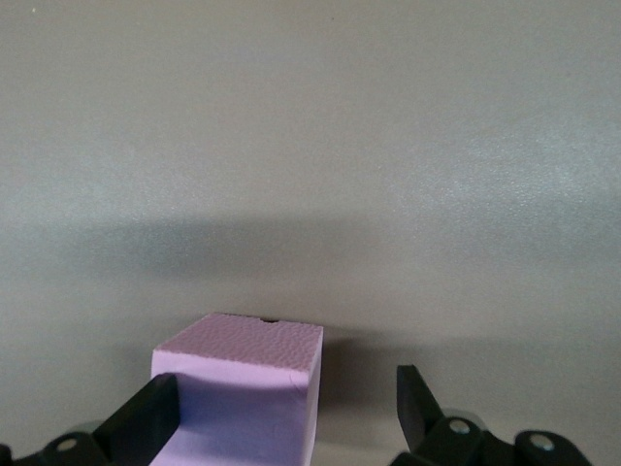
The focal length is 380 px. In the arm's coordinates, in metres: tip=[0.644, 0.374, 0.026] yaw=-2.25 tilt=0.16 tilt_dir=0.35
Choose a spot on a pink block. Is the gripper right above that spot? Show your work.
Pink block: pixel (243, 388)
Spot straight below the gripper: (288, 371)
Gap right in the picture ≈ -0.010 m
Gap up in the picture ≈ 0.006 m (as if seen from straight overhead; perspective puts the point's pixel below the landing spot)
Picture right, in the arm's axes = (cos(yaw), sin(yaw)) = (cos(-2.25), sin(-2.25)) = (-0.628, -0.778)
Picture up, in the arm's axes = (-sin(yaw), cos(yaw)) = (0.778, -0.628)
Move = gap right * picture right + gap up * picture up = -0.010 * (-0.628, -0.778) + 0.006 * (0.778, -0.628) = (0.011, 0.004) m
Goal = tip + move = (0.644, 0.374) + (0.011, 0.004) = (0.655, 0.378) m
Length of the move = sqrt(0.011^2 + 0.004^2) = 0.012 m
Lined up (within 0.02 m)? 0.012 < 0.02, so yes
